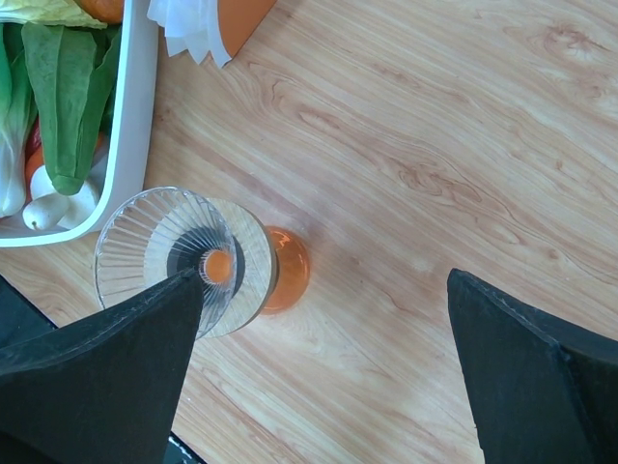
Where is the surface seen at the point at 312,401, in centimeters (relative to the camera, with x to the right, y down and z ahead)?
(0.4, 16.9, 41.3)

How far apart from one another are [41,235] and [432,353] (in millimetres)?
404

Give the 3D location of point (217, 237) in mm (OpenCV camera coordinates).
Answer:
(-64, 4, 294)

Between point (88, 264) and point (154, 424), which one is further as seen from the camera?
point (88, 264)

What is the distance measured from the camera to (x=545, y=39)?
1.279ft

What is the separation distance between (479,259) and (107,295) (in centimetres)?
31.3

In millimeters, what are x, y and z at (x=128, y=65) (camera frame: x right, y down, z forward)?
(-176, -163, 409)

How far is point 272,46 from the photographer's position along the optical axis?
18.05 inches

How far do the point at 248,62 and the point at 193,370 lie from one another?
342 millimetres

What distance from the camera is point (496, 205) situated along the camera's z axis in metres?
0.387

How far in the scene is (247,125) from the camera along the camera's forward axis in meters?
0.457

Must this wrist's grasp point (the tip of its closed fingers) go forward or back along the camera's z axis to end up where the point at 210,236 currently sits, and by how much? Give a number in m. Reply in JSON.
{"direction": "forward", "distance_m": 0.148}

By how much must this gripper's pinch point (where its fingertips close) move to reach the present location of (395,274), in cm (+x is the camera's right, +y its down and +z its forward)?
(8.5, 2.4, 25.5)

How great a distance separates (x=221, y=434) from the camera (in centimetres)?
43.3

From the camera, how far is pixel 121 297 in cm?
27.2

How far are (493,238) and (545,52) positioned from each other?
18.8cm

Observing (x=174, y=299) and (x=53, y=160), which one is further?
(x=53, y=160)

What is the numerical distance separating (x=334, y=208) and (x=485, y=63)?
208mm

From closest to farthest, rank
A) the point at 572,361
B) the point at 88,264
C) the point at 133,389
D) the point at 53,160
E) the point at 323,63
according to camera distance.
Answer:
the point at 572,361 → the point at 133,389 → the point at 53,160 → the point at 323,63 → the point at 88,264

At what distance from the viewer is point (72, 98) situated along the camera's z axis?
0.421 m

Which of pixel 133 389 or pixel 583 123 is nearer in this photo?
pixel 133 389

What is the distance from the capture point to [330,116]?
0.435 meters

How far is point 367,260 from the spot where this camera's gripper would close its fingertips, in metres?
0.270

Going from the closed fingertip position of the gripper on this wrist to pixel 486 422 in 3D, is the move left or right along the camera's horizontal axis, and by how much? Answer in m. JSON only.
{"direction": "right", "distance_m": 0.048}

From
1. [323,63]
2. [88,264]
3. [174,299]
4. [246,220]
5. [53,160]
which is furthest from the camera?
[88,264]

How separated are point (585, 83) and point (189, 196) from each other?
376 mm

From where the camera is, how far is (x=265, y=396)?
0.425 meters
